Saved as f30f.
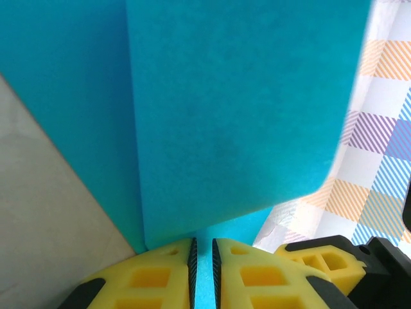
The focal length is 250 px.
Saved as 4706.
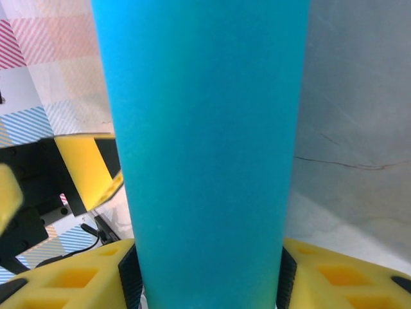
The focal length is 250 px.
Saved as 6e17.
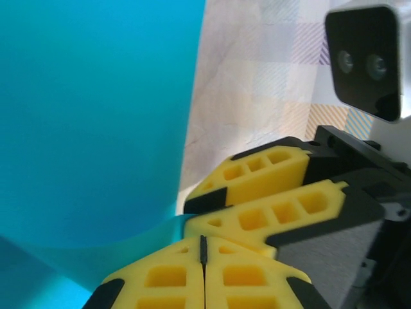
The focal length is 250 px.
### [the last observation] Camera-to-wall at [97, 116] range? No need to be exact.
The camera is 82mm from the wall at [97, 116].

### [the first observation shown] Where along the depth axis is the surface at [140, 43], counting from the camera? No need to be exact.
50mm.

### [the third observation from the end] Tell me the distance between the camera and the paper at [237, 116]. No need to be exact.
61mm or so.

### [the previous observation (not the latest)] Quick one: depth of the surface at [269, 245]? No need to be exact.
The camera is 68mm from the surface at [269, 245].

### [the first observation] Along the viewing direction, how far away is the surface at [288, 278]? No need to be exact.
That's 62mm.

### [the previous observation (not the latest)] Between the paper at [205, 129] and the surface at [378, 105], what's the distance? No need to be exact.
Around 56mm, point to point.

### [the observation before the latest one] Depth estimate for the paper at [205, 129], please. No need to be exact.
Roughly 53mm.

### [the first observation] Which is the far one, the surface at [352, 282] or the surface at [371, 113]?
Farther: the surface at [371, 113]

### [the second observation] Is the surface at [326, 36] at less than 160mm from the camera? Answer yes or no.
yes

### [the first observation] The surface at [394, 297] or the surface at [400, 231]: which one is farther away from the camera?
The more distant is the surface at [400, 231].

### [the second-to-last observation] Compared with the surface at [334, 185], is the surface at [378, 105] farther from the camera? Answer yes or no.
no

